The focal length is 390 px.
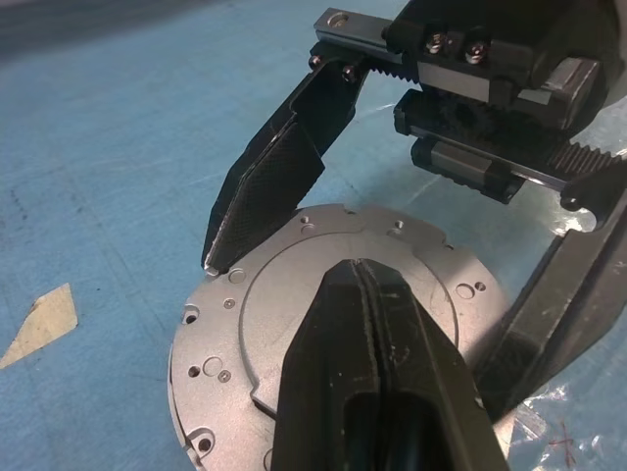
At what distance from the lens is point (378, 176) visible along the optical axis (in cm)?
19.8

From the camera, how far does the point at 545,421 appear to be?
0.116 m

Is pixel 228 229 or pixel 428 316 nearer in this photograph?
pixel 428 316

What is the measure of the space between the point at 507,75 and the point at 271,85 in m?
0.198

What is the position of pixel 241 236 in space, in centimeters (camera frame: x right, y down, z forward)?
(-2.2, 0.0, 11.7)

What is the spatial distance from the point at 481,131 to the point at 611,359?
0.284ft

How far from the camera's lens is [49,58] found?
0.978 ft

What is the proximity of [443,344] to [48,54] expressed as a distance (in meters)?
0.368

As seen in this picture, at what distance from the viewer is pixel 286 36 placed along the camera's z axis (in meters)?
0.304

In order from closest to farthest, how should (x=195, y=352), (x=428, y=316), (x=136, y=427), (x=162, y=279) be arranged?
(x=428, y=316)
(x=195, y=352)
(x=136, y=427)
(x=162, y=279)

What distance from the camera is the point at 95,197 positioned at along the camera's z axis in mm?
193

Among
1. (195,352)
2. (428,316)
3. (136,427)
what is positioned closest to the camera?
(428,316)

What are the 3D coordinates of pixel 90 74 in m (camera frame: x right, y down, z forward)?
(-0.162, -0.119, 0.278)

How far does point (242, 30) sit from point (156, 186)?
18.4cm

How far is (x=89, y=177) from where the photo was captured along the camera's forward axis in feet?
0.667

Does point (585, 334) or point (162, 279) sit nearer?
point (585, 334)

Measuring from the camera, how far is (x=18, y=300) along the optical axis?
155mm

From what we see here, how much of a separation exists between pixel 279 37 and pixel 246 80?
0.068m

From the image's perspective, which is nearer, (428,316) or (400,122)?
(428,316)

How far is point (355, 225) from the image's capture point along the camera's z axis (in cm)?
12.2

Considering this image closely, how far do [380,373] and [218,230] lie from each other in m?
0.068

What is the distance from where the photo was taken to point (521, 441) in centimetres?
11.3

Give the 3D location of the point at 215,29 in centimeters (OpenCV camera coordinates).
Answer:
(-8.1, -17.1, 31.5)
